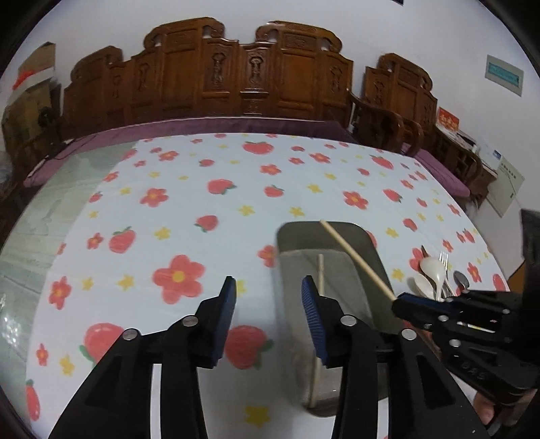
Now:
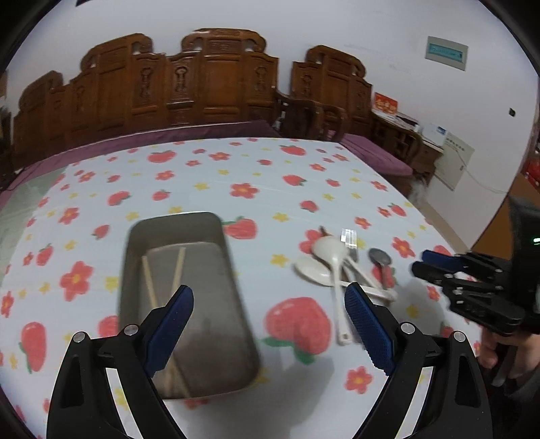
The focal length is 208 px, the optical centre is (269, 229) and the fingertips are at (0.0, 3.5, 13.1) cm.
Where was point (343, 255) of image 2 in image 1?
[444, 275]
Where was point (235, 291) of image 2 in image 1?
[380, 304]
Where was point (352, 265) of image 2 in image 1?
[447, 284]
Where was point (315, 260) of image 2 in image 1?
[424, 278]
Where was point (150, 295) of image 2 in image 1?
[291, 302]
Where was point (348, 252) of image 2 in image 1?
[445, 273]
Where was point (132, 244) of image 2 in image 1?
[279, 246]
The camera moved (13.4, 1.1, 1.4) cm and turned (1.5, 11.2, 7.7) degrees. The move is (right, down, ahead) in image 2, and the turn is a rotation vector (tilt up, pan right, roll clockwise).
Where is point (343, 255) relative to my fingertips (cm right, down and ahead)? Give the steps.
In image 1: (444, 275)
Lens distortion: too large to triangulate
Depth by eye ~ 28.0 cm
Right of the camera ~ 10.5 cm
Down from the camera ~ 3.6 cm
Offset = (right, down, depth) - fingertips = (10.5, 3.6, 28.0) - (0.0, 3.5, 13.1) = (10.5, 0.1, 14.9) cm
If I closed now, would that point be between the fingertips? no
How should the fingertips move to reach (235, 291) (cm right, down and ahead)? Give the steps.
In image 1: (380, 304)
Lens distortion: too large to triangulate
Depth by eye ~ 23.9 cm
Right of the camera ~ -4.1 cm
Down from the camera ~ 7.4 cm
Offset = (right, down, depth) - fingertips = (-4.1, 7.4, 23.9) - (0.0, 3.5, 13.1) = (-4.1, 3.9, 10.8) cm
If I closed now, would that point be between the fingertips? no
